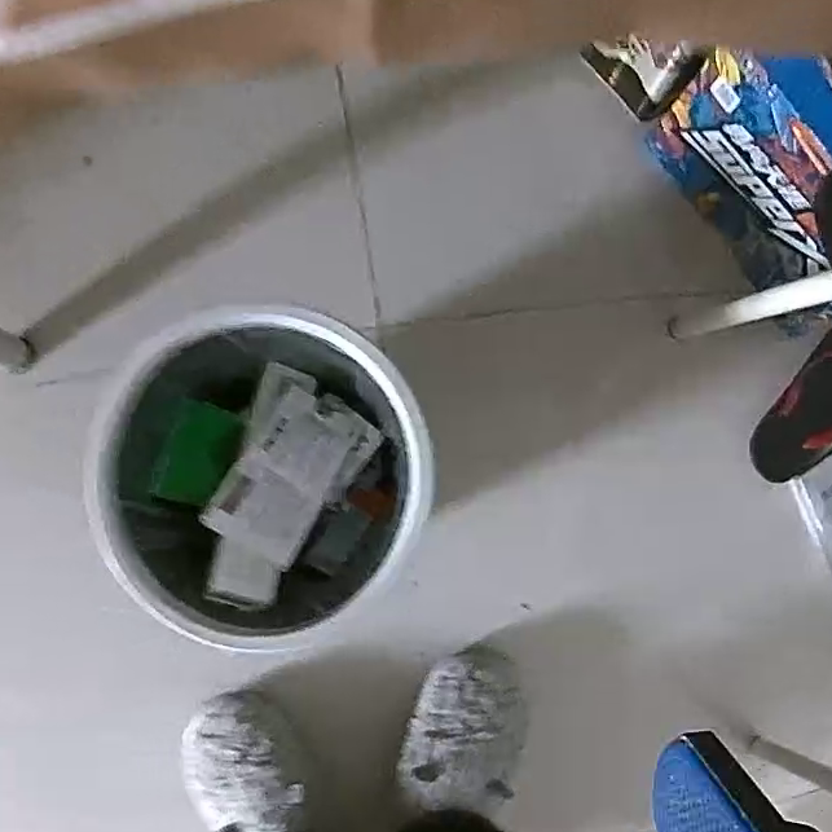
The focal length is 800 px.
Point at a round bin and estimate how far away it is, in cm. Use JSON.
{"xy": [157, 549], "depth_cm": 60.7}
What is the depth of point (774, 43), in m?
0.22
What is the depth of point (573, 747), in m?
0.80
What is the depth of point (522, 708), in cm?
77.0
